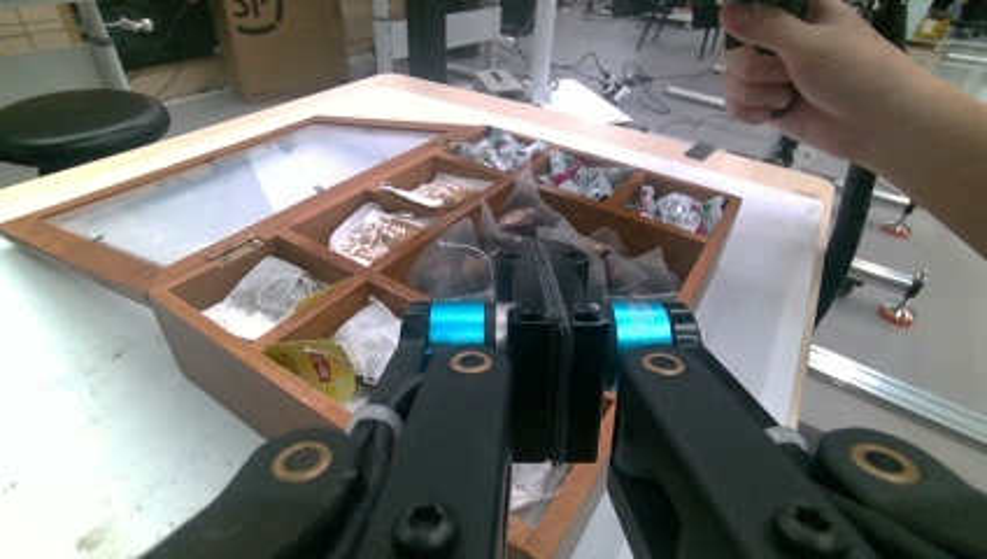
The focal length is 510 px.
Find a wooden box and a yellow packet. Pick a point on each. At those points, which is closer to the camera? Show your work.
Wooden box: pixel (166, 236), depth ≈ 33.5 cm
Yellow packet: pixel (313, 357), depth ≈ 18.8 cm
Comparison: 18.8 < 33.5
Closer: yellow packet
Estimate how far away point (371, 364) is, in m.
0.185
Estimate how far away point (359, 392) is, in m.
0.187
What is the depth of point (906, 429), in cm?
103.3
